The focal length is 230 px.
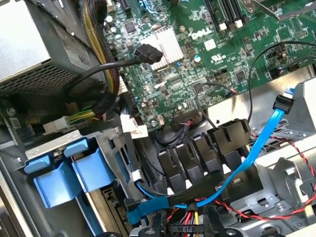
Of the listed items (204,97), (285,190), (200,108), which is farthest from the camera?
(204,97)

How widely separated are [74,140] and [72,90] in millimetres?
85

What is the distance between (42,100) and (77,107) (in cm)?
7.8

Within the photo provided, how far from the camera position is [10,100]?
19.4cm

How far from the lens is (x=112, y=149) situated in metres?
0.20

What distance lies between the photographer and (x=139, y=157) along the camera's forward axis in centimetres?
25.7

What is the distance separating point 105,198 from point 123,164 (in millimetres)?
44

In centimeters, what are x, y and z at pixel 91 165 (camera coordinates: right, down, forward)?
(-5.0, 3.6, 17.2)

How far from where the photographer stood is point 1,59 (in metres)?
0.16

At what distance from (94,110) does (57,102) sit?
2.21 inches

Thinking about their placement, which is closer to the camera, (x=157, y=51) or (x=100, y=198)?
(x=100, y=198)

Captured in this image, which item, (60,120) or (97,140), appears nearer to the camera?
(97,140)

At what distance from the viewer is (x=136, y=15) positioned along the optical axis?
0.992ft

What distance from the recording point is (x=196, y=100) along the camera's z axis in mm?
283

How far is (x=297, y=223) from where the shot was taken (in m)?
0.17

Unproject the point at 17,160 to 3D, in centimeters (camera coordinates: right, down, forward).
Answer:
(-11.0, 3.3, 18.0)

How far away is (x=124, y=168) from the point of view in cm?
21.4
